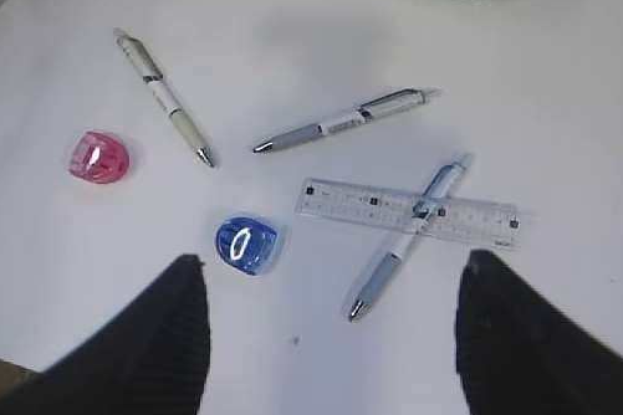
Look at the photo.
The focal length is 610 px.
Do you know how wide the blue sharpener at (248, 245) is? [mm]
47 mm

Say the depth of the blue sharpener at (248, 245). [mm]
435 mm

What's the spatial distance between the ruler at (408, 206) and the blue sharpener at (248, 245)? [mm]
119 mm

